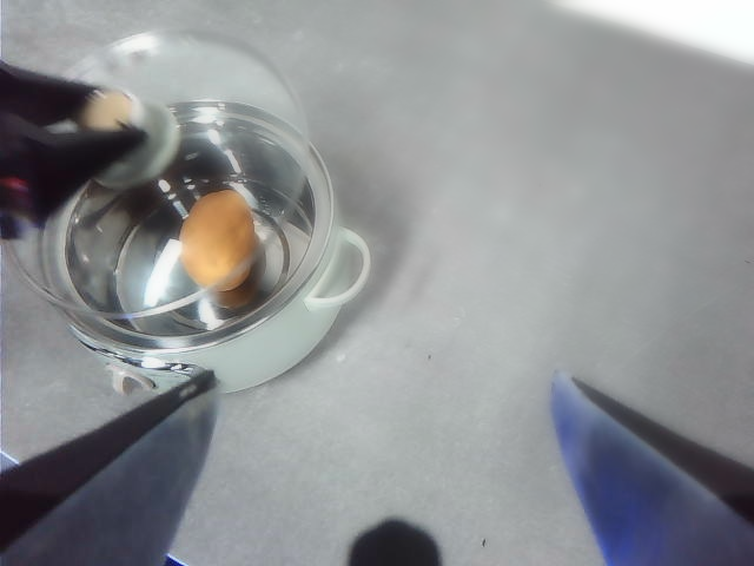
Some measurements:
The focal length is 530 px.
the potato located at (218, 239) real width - 6 centimetres
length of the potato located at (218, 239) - 9 centimetres
